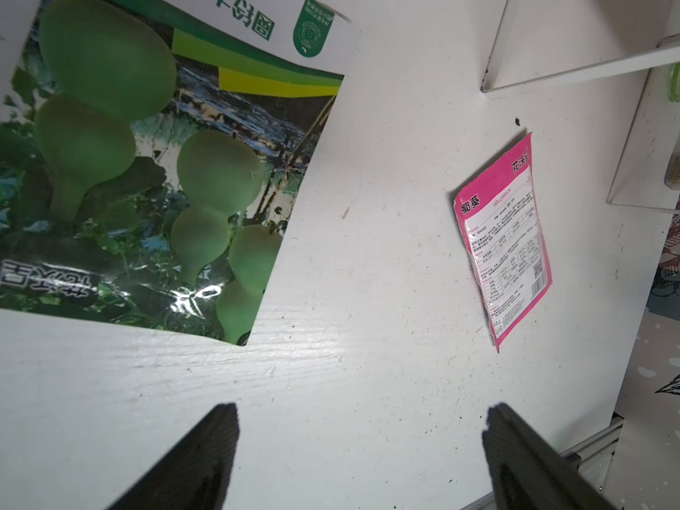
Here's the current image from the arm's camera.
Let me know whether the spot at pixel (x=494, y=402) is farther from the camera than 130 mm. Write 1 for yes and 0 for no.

1

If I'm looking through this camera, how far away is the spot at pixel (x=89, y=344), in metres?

0.147 m

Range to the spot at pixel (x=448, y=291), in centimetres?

25.6 cm

